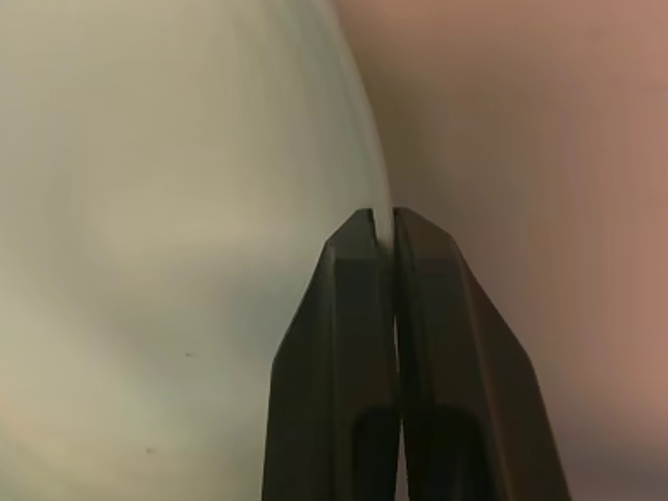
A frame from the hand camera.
Looking at the spot at (331, 448) and the spot at (333, 202), the one further back is the spot at (333, 202).
The distance between the camera and the spot at (405, 100) comes out to 18.1 cm.
The distance between the lens and the spot at (405, 42) is 18.2 cm.
The z-distance from the camera to the spot at (98, 367) is 18.3 cm.
